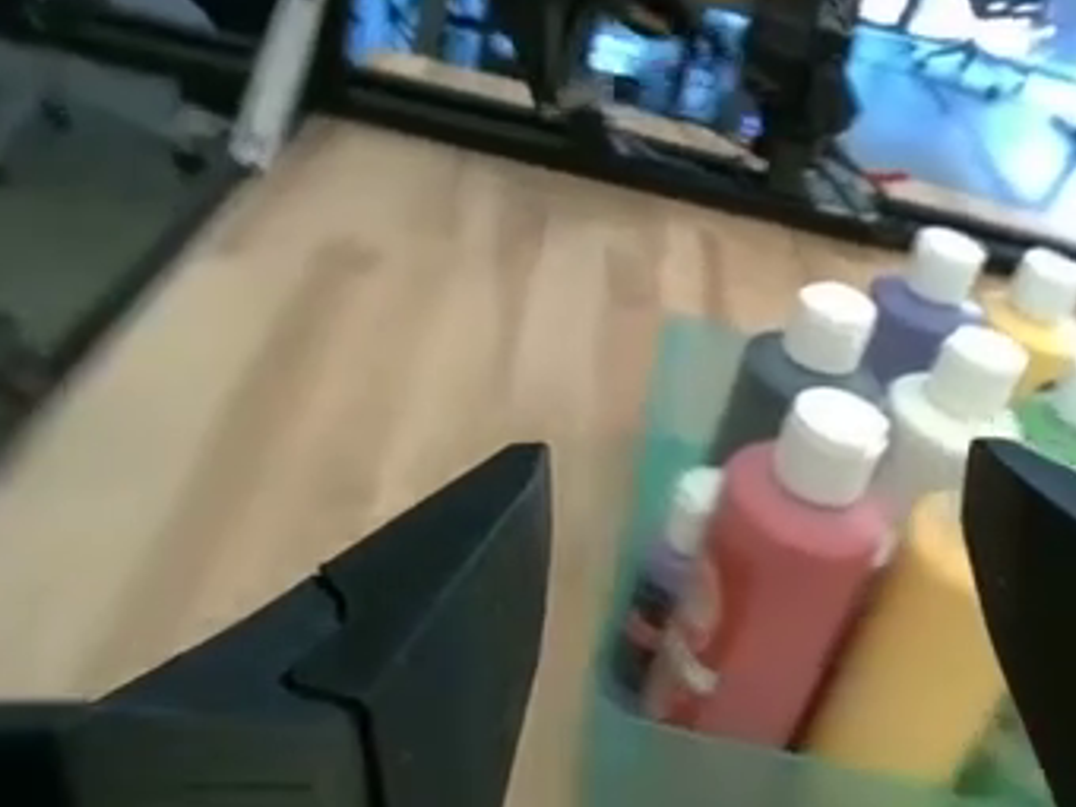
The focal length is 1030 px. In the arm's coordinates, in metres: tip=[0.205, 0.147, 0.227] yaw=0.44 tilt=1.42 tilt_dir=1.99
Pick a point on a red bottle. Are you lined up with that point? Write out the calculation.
Red bottle: pixel (770, 596)
Spot straight below the gripper: below the picture
Gap right in the picture ≈ 0.036 m
Gap up in the picture ≈ 0.126 m
Picture right, in the arm's axes = (cos(yaw), sin(yaw)) = (cos(0.44), sin(0.44)) = (0.905, 0.426)
Picture up, in the arm's axes = (-sin(yaw), cos(yaw)) = (-0.426, 0.905)
Move = gap right × picture right + gap up × picture up = 0.036 × (0.905, 0.426) + 0.126 × (-0.426, 0.905) = (-0.021, 0.129) m
Goal = tip + move = (0.205, 0.147) + (-0.021, 0.129) = (0.184, 0.276) m
Length of the move = √((-0.021)² + 0.129²) = 0.131 m
Lined up (within 0.02 m)? 0.131 ≥ 0.02, so no
